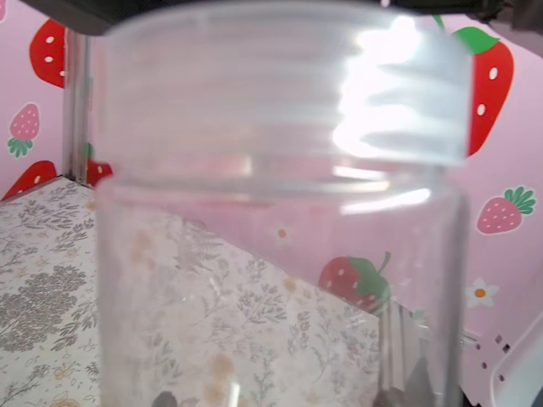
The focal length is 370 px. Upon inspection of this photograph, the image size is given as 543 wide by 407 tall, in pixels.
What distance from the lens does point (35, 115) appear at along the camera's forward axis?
694mm

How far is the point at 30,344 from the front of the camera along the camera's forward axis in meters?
0.47

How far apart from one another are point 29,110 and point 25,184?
5.31 inches

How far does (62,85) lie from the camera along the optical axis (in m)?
0.73

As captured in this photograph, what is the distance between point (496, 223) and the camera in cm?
61.7

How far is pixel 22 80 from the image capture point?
647mm

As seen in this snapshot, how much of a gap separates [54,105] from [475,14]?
81.0 cm

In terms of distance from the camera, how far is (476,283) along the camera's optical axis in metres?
0.66

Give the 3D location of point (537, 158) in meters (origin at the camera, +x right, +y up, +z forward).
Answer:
(0.413, 0.066, 0.564)

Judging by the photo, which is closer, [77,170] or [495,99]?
[495,99]

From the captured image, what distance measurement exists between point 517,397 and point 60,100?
83.3 centimetres

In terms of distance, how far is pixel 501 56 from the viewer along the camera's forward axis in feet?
1.71

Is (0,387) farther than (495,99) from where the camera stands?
No

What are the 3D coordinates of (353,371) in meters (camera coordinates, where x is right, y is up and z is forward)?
(0.038, -0.072, 0.171)

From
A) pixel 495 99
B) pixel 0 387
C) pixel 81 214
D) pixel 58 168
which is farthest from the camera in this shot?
pixel 58 168

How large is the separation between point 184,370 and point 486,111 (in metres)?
0.57

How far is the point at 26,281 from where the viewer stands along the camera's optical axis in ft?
1.79

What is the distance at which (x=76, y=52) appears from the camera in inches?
27.44

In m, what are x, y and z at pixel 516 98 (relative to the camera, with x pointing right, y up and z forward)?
(0.364, 0.146, 0.540)

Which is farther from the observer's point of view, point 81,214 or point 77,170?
point 77,170

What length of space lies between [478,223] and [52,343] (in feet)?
2.15

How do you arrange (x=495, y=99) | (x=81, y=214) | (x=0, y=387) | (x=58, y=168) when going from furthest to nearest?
(x=58, y=168), (x=81, y=214), (x=495, y=99), (x=0, y=387)

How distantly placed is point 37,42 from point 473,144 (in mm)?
749
